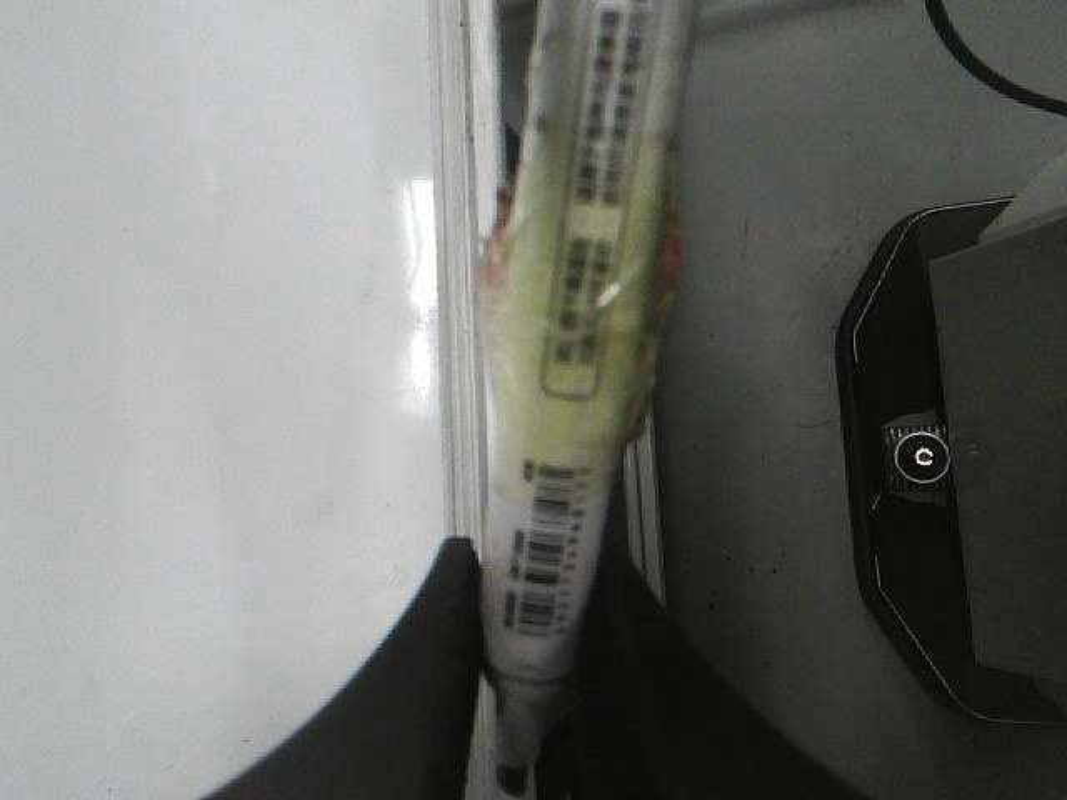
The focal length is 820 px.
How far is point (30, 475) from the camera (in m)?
0.191
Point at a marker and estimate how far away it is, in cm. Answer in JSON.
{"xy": [579, 265], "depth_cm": 8.0}
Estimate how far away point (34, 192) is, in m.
0.197
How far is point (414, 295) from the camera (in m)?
0.214
